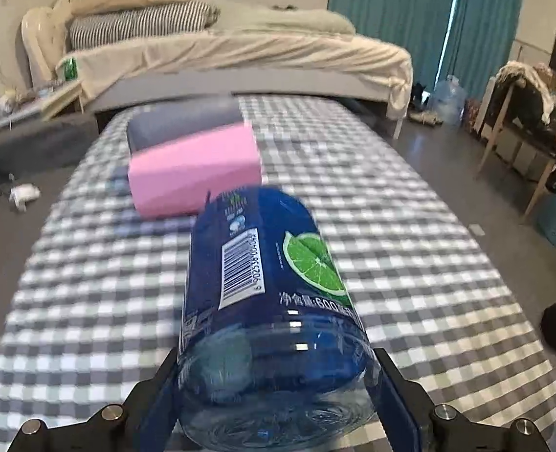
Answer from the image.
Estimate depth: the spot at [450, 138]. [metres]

Approximately 2.13 metres

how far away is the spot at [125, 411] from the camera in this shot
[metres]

Approximately 0.07 metres

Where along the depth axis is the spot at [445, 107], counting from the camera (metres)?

Approximately 2.40 metres

